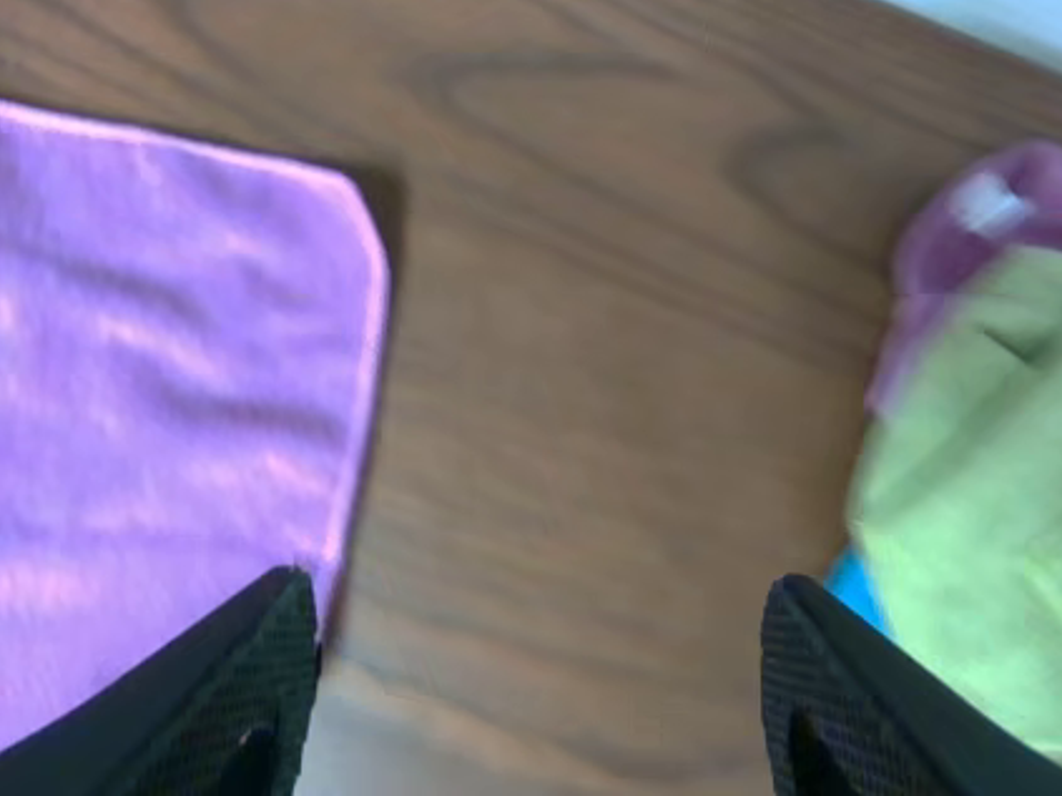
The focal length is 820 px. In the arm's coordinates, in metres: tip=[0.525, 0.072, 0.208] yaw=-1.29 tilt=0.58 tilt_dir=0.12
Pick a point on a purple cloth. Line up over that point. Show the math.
Purple cloth: at (66, 297)
Spot straight below the gripper: (476, 513)
Error right in the picture ≈ -0.157 m
Error up in the picture ≈ 0.080 m
Picture right, in the arm's axes = (cos(yaw), sin(yaw)) = (cos(-1.29), sin(-1.29)) = (0.277, -0.961)
Picture up, in the arm's axes = (-sin(yaw), cos(yaw)) = (0.961, 0.277)
Move = error right × picture right + error up × picture up = -0.157 × (0.277, -0.961) + 0.080 × (0.961, 0.277) = (0.033, 0.173) m
Goal = tip + move = (0.525, 0.072) + (0.033, 0.173) = (0.558, 0.245) m
Distance to move = √(0.033² + 0.173²) = 0.176 m
Lined up already (within 0.02 m)? 0.176 ≥ 0.02, so no
